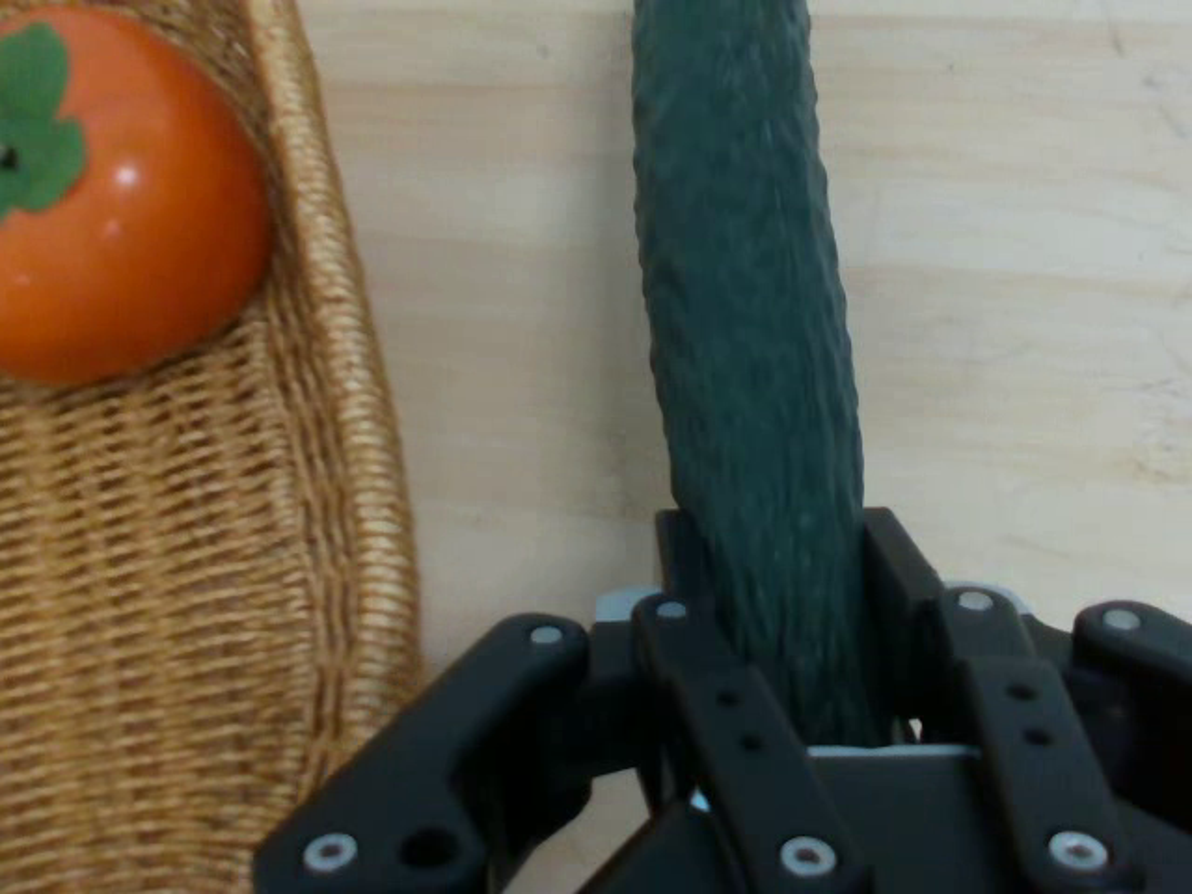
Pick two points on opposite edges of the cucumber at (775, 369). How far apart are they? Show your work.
Actual span ≈ 3.3 cm
Endpoints: (657, 385), (852, 360)
Span in pixels = sqrt((852 - 657)^2 + (385 - 360)^2) = 197 px
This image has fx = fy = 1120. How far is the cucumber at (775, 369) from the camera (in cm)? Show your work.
Distance = focal length * actual span / span in pixels = 1120 * 3.3 / 197 = 18.8 cm
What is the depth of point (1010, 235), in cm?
27.7
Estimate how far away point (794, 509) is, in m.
0.175
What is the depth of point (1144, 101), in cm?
28.0
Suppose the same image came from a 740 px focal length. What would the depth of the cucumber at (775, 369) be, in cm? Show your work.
Distance = focal length * actual span / span in pixels = 740 * 3.3 / 197 = 12.4 cm
